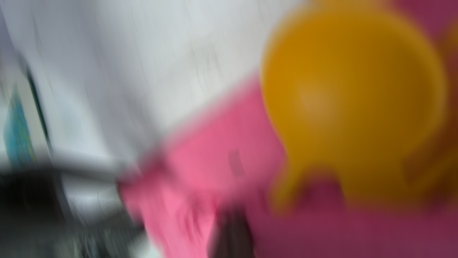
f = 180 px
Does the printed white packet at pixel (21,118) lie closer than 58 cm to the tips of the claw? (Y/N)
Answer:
Y.
